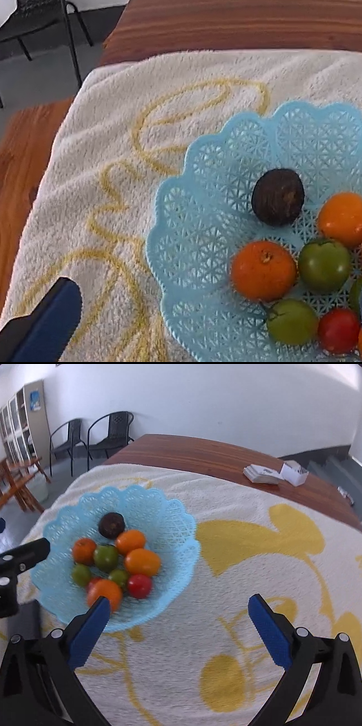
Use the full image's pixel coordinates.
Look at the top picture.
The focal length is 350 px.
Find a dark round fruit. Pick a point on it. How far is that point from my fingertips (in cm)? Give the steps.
Where the fingertips would meet: at (217, 275), depth: about 13.1 cm
Dark round fruit: at (278, 195), depth: about 22.9 cm
Ahead = object depth - fingertip depth = 22.9 - 13.1 = 9.8 cm
Right of the fingertips: about 4.0 cm
Down from the fingertips: about -2.8 cm
Distance = sqrt(ahead^2 + right^2 + down^2) = sqrt(9.8^2 + 4.0^2 + (-2.8)^2) = 10.9 cm
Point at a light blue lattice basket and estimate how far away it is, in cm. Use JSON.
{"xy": [210, 175], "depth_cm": 23.6}
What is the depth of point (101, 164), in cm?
29.4
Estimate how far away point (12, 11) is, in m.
1.72
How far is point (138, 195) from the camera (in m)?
0.28
